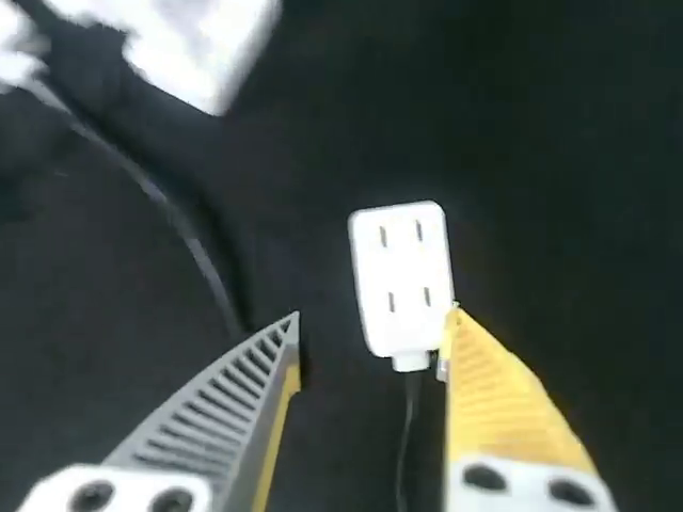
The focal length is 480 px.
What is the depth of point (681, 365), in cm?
18.0
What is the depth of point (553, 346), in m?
0.179
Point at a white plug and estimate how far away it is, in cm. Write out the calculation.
Position in the image: (399, 242)
Edge pixels: (395, 206), (414, 370)
Span in pixels = √((414 - 395)² + (370 - 206)²) = 165 px
Real span ≈ 5.9 cm
Distance from the camera = focal length × real span / span in pixels = 480 × 5.9 / 165 = 17.2 cm
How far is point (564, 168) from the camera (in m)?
0.177
